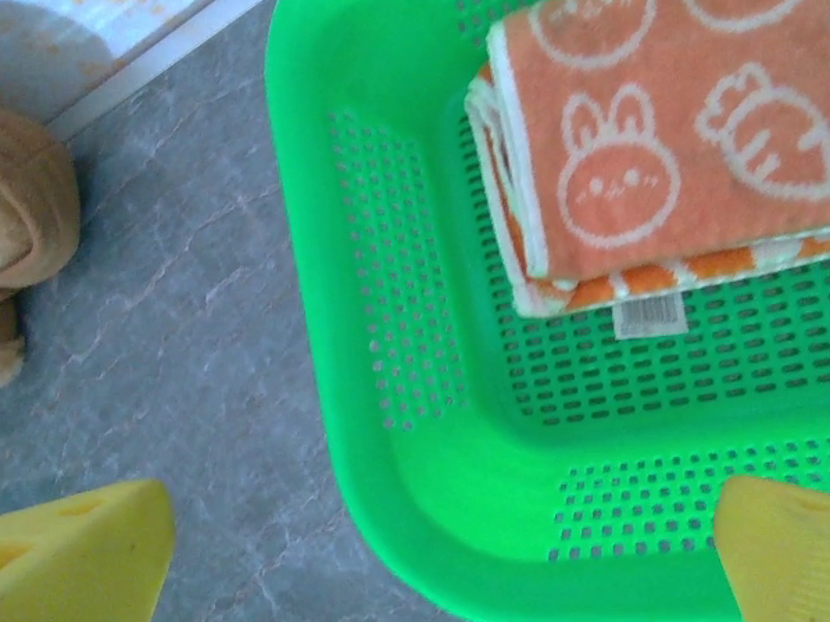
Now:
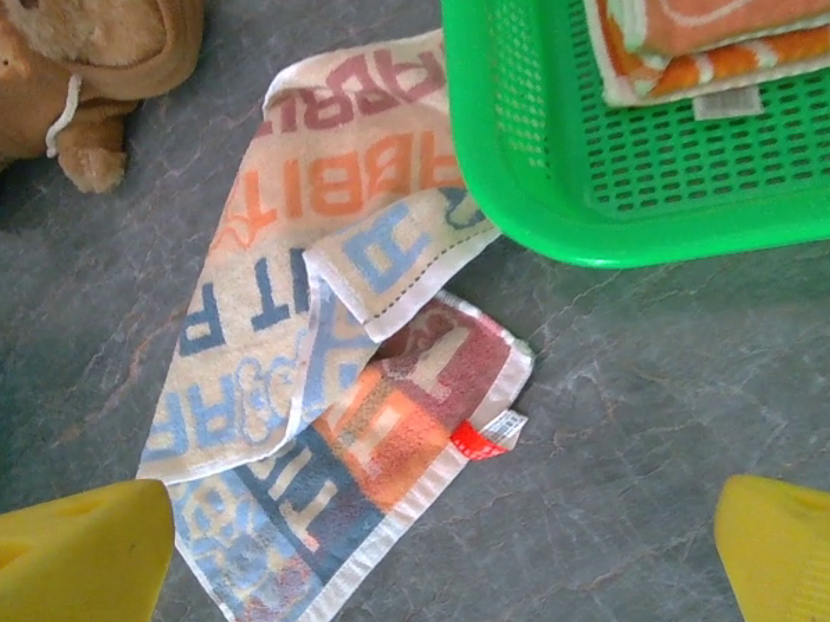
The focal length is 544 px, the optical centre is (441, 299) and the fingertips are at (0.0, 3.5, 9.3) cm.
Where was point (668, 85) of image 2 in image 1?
[581, 301]
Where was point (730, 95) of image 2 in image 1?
[652, 304]
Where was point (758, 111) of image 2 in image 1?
[683, 325]
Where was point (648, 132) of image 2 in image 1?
[568, 339]
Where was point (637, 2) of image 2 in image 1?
[536, 231]
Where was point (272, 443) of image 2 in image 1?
out of view
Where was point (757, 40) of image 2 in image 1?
[673, 261]
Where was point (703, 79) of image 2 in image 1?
[618, 295]
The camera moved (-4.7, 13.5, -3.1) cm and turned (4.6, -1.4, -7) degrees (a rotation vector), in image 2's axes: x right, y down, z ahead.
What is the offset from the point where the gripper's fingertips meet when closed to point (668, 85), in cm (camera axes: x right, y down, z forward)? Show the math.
Same point in image 1: (581, 301)
Lens distortion: small
Without the rotation = (581, 301) rotated by (-4.6, 1.4, 7) degrees = (592, 363)
Shift in y = 363 - 85 = 278 px
Pixels from centre = 363 - 299 = 64 px
Depth = (focal length * move down - pixels from centre * move ahead) / shift = (544 * 13.5 - 64 * (-3.1)) / 278 = (7344 - (-198.4)) / 278 = 7542.4 / 278 = 27.1 cm
Right of the camera ~ 11.4 cm
Down from the camera ~ -10.8 cm
From the fingertips = (right, down, depth) - fingertips = (11.4, -10.8, 27.1) - (0.0, 3.5, 9.3) = (11.4, -14.3, 17.8) cm
Between the fingers? no
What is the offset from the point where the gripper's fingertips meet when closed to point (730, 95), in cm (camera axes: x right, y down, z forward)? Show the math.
Same point in image 1: (652, 304)
Lens distortion: small
Without the rotation = (652, 304) rotated by (-4.6, 1.4, 7) degrees = (664, 375)
Shift in y = 375 - 95 = 280 px
Pixels from centre = 375 - 299 = 76 px
Depth = (focal length * move down - pixels from centre * move ahead) / shift = (544 * 13.5 - 76 * (-3.1)) / 280 = (7344 - (-235.6)) / 280 = 7579.6 / 280 = 27.1 cm
Right of the camera ~ 14.6 cm
Down from the camera ~ -10.3 cm
From the fingertips = (right, down, depth) - fingertips = (14.6, -10.3, 27.1) - (0.0, 3.5, 9.3) = (14.6, -13.8, 17.8) cm
Between the fingers? no
